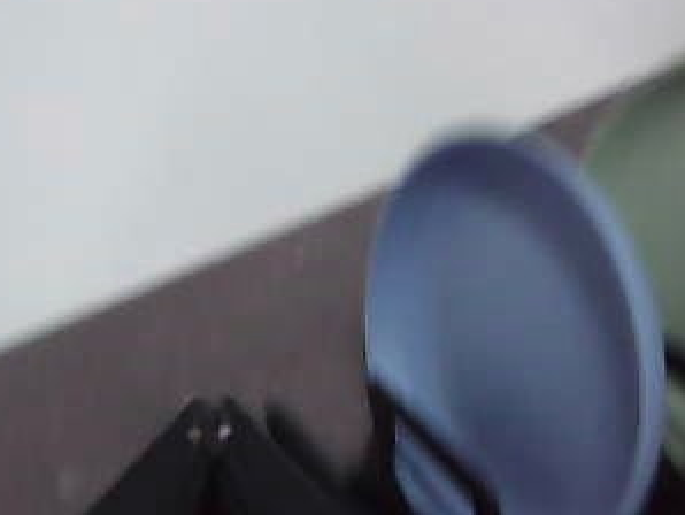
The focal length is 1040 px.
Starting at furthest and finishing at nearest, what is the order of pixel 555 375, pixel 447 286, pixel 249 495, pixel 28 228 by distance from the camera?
pixel 28 228
pixel 447 286
pixel 555 375
pixel 249 495

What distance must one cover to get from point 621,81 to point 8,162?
530 millimetres

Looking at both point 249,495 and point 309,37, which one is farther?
point 309,37

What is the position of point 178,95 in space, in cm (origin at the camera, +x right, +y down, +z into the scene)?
(-12.1, -12.0, 75.9)

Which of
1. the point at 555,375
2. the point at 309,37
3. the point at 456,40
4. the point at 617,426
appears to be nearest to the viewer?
the point at 617,426

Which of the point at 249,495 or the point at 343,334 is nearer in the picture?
the point at 249,495

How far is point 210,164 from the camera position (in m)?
0.786

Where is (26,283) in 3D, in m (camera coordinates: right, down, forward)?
(-0.233, 0.020, 0.751)

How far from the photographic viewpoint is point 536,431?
0.457m

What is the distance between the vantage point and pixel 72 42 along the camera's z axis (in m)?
0.720

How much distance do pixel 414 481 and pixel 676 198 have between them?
0.618 ft

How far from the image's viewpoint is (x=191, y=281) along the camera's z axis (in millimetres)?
788

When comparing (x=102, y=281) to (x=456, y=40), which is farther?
(x=456, y=40)

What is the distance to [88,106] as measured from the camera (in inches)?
28.91

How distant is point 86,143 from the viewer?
29.13 inches

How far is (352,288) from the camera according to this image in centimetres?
73.3

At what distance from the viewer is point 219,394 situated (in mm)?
653

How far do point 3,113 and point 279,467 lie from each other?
25.87 inches

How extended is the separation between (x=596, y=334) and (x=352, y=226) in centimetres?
40.9

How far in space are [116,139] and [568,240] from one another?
1.380ft

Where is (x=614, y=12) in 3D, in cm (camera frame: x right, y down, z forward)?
(22.6, -20.6, 90.9)

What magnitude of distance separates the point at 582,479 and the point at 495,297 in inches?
3.65

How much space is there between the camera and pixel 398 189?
1.678 feet
